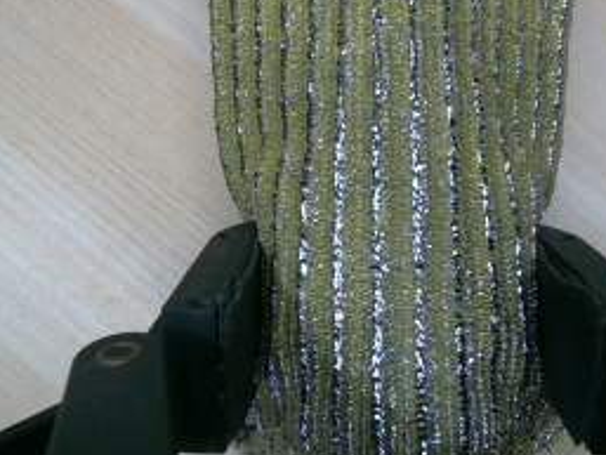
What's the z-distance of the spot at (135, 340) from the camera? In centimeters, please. 6.9 cm
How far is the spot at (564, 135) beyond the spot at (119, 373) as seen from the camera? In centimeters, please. 6.2 cm
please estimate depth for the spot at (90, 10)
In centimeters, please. 14.0 cm
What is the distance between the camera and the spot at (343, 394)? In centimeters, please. 7.6 cm
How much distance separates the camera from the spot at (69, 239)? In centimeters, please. 13.2 cm
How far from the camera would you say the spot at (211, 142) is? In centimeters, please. 13.2 cm
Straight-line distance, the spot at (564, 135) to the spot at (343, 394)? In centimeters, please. 9.2 cm
